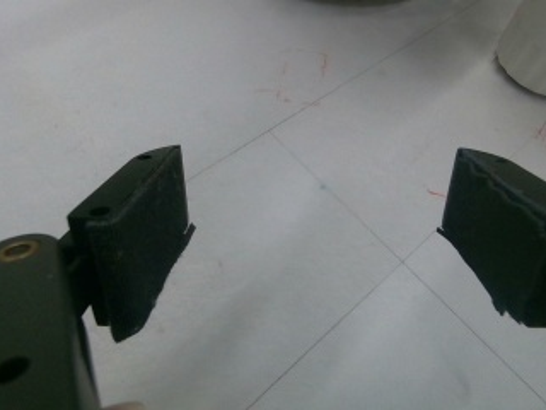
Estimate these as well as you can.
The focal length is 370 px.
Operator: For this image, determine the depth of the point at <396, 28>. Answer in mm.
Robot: Around 235 millimeters.
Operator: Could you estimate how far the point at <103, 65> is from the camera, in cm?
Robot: The depth is 21.3 centimeters.
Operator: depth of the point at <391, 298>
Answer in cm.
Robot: Somewhere near 15.1 centimeters.
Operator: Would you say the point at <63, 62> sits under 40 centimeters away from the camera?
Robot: Yes
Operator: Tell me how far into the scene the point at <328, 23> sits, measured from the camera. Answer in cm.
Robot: I'd estimate 23.6 centimeters.
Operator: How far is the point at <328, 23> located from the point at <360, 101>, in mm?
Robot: Around 68 millimeters.
